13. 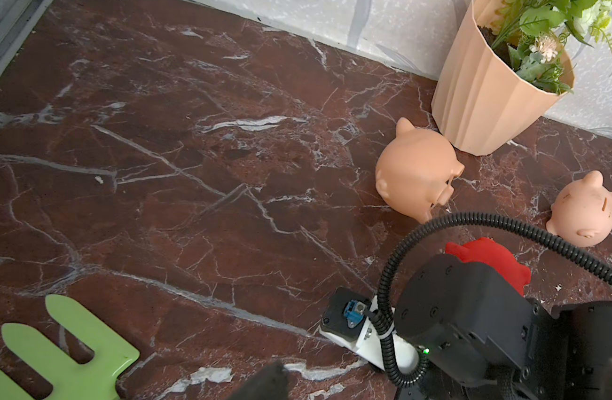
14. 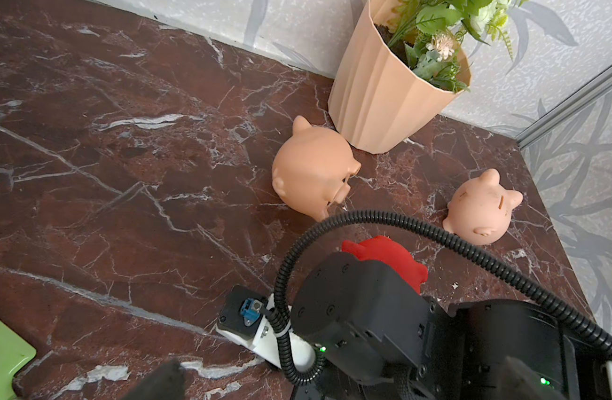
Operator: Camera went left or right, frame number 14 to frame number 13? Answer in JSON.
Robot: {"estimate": "left"}
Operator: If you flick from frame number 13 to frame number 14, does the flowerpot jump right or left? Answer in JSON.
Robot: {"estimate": "left"}
